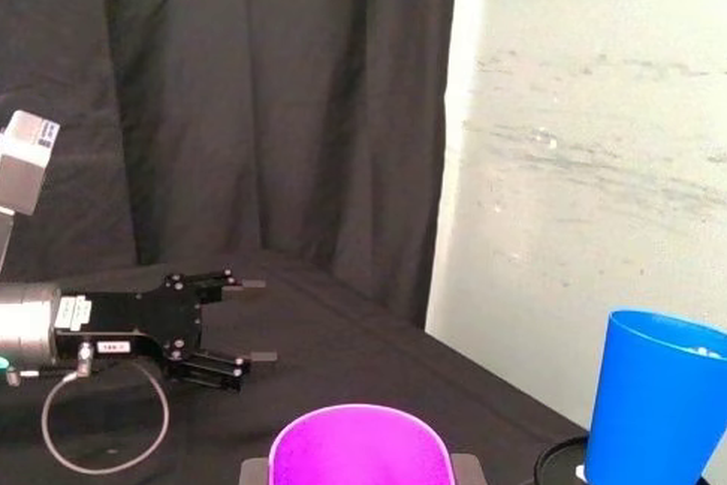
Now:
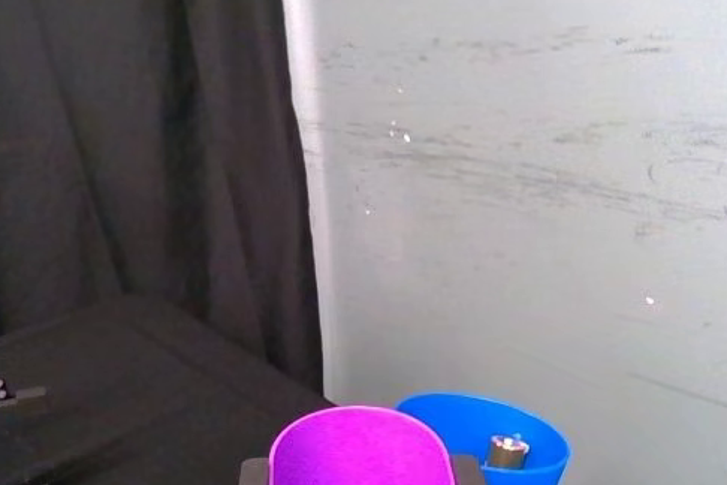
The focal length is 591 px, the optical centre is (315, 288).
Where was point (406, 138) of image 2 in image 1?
[552, 144]
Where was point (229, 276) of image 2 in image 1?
[355, 249]
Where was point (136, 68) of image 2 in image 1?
[317, 46]
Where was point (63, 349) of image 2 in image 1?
hidden
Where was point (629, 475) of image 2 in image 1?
out of view
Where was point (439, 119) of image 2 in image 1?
[591, 128]
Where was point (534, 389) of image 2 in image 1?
hidden
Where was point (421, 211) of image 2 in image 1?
[554, 214]
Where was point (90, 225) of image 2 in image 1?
[248, 180]
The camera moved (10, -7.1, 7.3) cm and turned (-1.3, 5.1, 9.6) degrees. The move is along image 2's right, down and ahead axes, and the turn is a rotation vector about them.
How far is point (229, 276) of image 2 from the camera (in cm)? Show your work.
Match in image 1: (355, 249)
Lens distortion: small
With the camera's turn undone = (355, 249) rotated by (1.3, -5.1, -9.6) degrees = (294, 234)
Disparity in x = 294 - 229 = 65 px
Pixels from centre = 294 - 315 = -21 px
Depth = (focal length * move right - pixels from centre * move ahead) / disparity = (591 * 10 - (-21) * 7.3) / 65 = (5910 - (-153.3)) / 65 = 6063.3 / 65 = 93.3 cm
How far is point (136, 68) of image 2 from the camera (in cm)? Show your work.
Match in image 1: (317, 46)
Lens distortion: small
With the camera's turn undone = (317, 46) rotated by (1.3, -5.1, -9.6) degrees = (222, 36)
Disparity in x = 222 - 136 = 86 px
Pixels from centre = 222 - 315 = -93 px
Depth = (focal length * move right - pixels from centre * move ahead) / disparity = (591 * 10 - (-93) * 7.3) / 86 = (5910 - (-678.9)) / 86 = 6588.9 / 86 = 76.6 cm
